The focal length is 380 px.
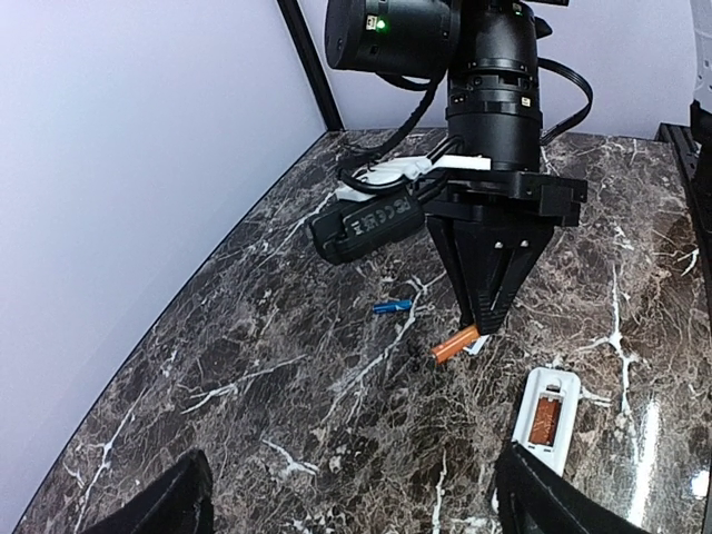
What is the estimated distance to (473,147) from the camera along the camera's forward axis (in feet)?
0.637

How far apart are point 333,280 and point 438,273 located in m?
0.134

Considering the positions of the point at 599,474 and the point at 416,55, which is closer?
the point at 416,55

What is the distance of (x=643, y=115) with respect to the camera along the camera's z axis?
51.9cm

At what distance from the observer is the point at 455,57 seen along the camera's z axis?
0.188 m

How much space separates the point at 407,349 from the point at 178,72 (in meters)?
0.560

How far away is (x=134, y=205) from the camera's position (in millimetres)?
522

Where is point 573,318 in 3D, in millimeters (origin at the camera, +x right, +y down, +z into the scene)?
(228, 50, 336)

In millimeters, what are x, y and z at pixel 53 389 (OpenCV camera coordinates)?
(-430, 178, 425)

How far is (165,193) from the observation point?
56.6cm

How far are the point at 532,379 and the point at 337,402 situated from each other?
0.186m

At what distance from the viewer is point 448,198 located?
0.667ft

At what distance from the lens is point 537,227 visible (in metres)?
0.199

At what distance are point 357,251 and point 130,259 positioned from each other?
0.490 m

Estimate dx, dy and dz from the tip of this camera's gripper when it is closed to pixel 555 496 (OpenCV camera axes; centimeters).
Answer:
(4.1, -0.7, -3.1)

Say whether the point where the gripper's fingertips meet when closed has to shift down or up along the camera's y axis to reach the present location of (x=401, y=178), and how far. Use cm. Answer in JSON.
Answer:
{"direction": "up", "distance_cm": 9.5}

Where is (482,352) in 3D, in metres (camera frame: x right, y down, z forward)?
(0.131, 0.081, 0.349)

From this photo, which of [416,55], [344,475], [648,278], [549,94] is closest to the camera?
[416,55]

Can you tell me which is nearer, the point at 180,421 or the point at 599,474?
the point at 599,474

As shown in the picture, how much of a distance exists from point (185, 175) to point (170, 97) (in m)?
0.136

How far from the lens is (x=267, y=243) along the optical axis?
59.0cm

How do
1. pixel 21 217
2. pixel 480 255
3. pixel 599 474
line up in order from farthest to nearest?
pixel 21 217 > pixel 599 474 > pixel 480 255

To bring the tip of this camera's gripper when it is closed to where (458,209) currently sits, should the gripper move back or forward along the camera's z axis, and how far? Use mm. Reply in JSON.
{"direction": "forward", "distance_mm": 106}

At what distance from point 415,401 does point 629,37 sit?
0.671m

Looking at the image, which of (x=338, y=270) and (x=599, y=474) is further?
(x=338, y=270)

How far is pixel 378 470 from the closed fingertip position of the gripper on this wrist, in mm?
241

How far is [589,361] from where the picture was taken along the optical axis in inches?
11.81
